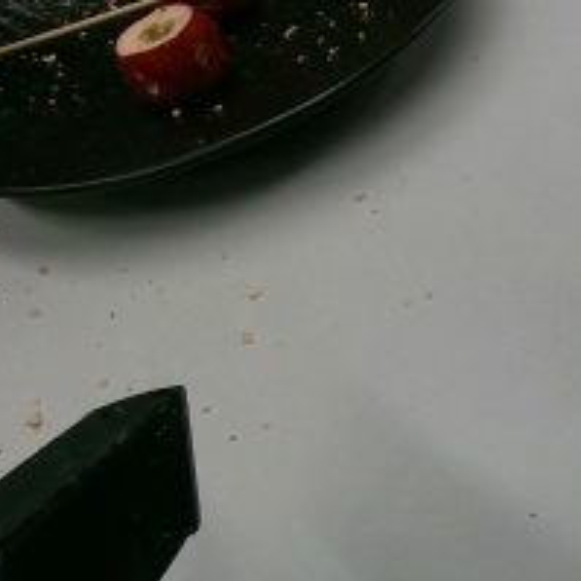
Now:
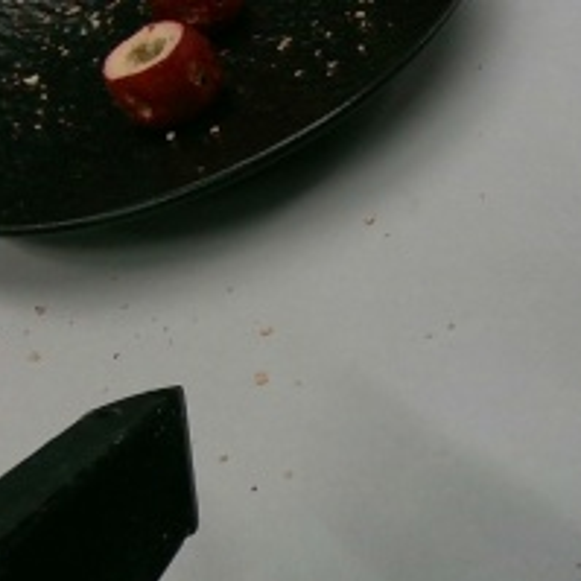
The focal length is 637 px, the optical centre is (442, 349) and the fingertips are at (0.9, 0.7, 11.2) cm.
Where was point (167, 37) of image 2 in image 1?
[177, 19]
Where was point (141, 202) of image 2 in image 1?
[142, 169]
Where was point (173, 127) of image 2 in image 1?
[179, 104]
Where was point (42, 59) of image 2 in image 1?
[60, 40]
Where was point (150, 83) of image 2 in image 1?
[158, 60]
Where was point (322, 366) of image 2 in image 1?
[306, 328]
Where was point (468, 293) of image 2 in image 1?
[449, 265]
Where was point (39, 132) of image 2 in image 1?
[53, 107]
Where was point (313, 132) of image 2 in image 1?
[310, 108]
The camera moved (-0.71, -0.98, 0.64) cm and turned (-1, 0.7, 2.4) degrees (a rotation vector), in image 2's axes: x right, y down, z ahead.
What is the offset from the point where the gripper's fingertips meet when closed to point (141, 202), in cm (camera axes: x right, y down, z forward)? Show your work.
Same point in image 1: (142, 169)
Lens distortion: small
With the camera's turn undone = (142, 169) rotated by (1, -0.7, -2.4) degrees = (123, 169)
Disparity in y = 169 - 202 = -33 px
Pixels from centre = 169 - 349 = -180 px
Depth = (focal length × move down - pixels from centre × move ahead) / disparity = (637 × (-0.98) - (-180) × 0.64) / (-33) = (-624.26 - (-115.2)) / (-33) = -509.06 / (-33) = 15.4 cm
Right of the camera = (x - centre x) × depth / focal length = (141 - 442) × 15.4 / 637 = -7.3 cm
Down from the camera = (y - centre y) × depth / focal length = (202 - 349) × 15.4 / 637 = -3.6 cm
Offset = (right, down, depth) - fingertips = (-7.3, -3.6, 15.4) - (0.9, 0.7, 11.2) = (-8.2, -4.3, 4.2) cm
If I closed now, would that point be between the fingertips? no
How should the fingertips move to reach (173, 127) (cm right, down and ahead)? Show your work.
Same point in image 1: (179, 104)
Lens distortion: small
With the camera's turn undone = (179, 104) rotated by (1, -0.7, -2.4) degrees = (158, 101)
Disparity in y = 101 - 127 = -26 px
Pixels from centre = 101 - 349 = -248 px
Depth = (focal length × move down - pixels from centre × move ahead) / disparity = (637 × (-0.98) - (-248) × 0.64) / (-26) = (-624.26 - (-158.72)) / (-26) = -465.54 / (-26) = 17.9 cm
Right of the camera = (x - centre x) × depth / focal length = (173 - 442) × 17.9 / 637 = -7.6 cm
Down from the camera = (y - centre y) × depth / focal length = (127 - 349) × 17.9 / 637 = -6.2 cm
Offset = (right, down, depth) - fingertips = (-7.6, -6.2, 17.9) - (0.9, 0.7, 11.2) = (-8.5, -6.9, 6.7) cm
If I closed now, would that point be between the fingertips? no
